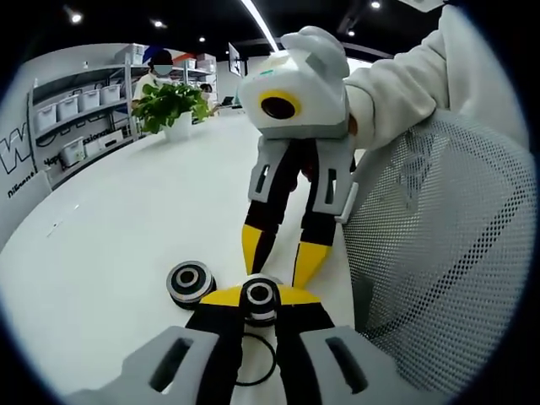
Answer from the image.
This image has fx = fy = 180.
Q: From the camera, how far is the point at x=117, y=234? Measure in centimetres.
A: ~19.4 cm
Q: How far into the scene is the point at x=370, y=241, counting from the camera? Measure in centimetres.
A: ~19.7 cm
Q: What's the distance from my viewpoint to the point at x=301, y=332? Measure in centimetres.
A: ~6.1 cm
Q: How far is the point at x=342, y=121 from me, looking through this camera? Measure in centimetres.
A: ~10.5 cm
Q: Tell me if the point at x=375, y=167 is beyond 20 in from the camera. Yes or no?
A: no
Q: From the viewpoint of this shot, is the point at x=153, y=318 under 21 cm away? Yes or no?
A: yes
